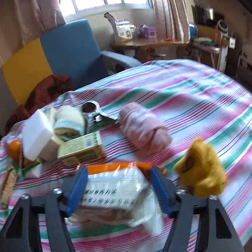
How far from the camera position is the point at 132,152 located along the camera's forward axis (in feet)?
0.591

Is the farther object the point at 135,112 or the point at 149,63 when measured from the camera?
the point at 149,63

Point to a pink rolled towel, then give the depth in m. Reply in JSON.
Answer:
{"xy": [144, 126], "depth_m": 0.162}

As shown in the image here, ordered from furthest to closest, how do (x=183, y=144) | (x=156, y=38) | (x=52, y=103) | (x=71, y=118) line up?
(x=156, y=38) > (x=52, y=103) > (x=71, y=118) > (x=183, y=144)

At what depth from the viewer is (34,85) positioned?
61.5cm

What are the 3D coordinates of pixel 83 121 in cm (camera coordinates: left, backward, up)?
(8.0, -21.5, 1.0)

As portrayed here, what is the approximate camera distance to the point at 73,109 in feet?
0.714

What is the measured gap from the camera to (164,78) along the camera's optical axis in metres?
0.322

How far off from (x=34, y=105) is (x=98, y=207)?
0.582 meters

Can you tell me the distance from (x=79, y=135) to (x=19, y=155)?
0.159m

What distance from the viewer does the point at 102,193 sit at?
0.090 metres

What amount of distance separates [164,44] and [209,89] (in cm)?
59.8

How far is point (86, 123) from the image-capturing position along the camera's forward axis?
216mm

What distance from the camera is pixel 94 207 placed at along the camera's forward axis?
0.082 metres

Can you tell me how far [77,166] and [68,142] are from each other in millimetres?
42

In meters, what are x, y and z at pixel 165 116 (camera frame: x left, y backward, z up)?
(-0.076, -0.220, 0.018)

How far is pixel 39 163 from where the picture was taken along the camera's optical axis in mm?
158

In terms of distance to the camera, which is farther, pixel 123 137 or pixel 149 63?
pixel 149 63

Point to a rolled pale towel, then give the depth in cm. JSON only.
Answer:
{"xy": [69, 124], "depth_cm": 18.4}
